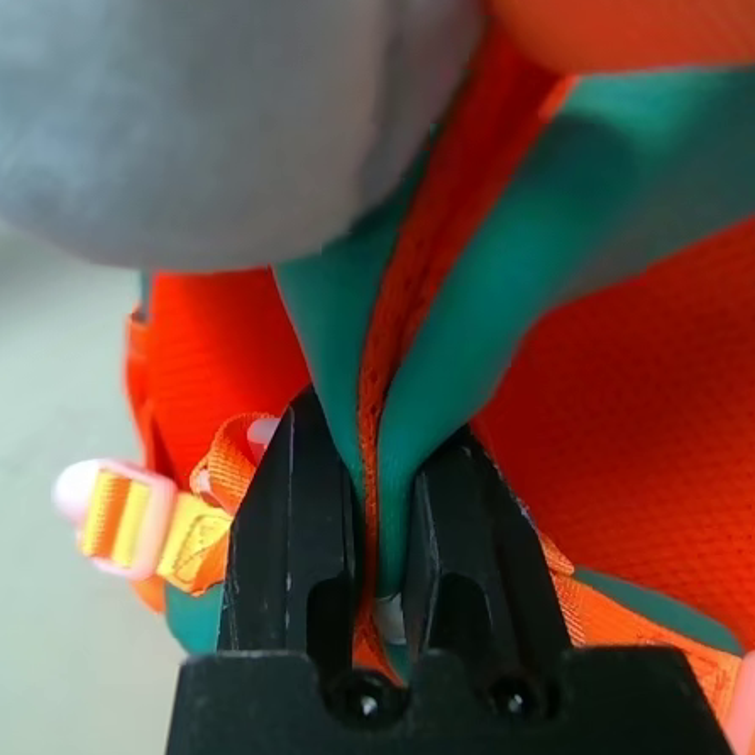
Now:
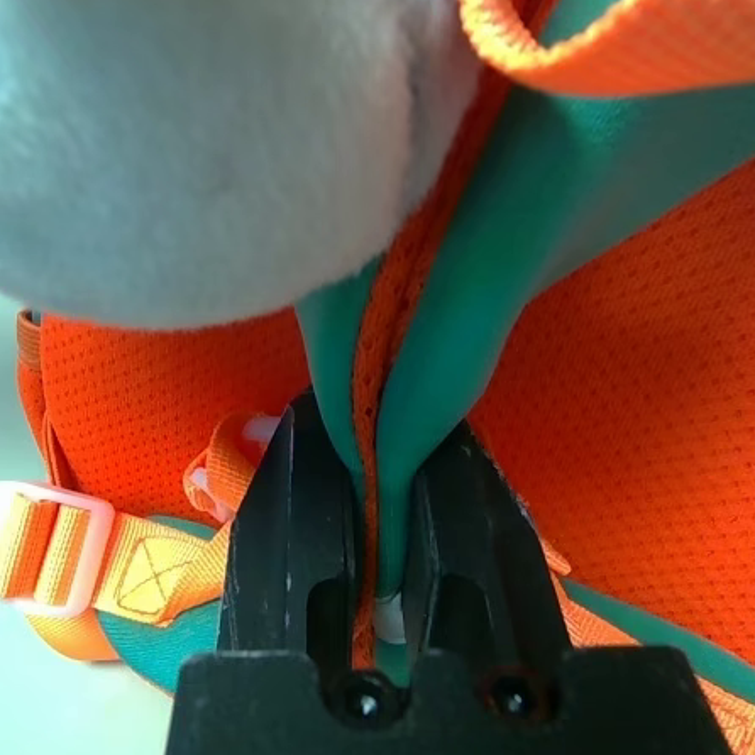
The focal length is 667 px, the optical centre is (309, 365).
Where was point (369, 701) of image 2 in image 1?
on the gripper
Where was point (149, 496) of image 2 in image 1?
hidden
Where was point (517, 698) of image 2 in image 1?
on the gripper
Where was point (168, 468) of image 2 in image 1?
hidden
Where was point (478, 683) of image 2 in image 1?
on the gripper
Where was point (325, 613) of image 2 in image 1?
on the gripper
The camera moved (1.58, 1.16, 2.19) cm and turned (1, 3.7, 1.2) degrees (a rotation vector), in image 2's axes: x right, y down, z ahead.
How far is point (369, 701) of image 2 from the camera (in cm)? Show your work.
Match in image 1: it moves with the camera, so can't triangulate
Depth ~ 6.5 cm
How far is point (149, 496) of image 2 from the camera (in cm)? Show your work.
Match in image 1: hidden, so can't triangulate
Depth ~ 15.5 cm
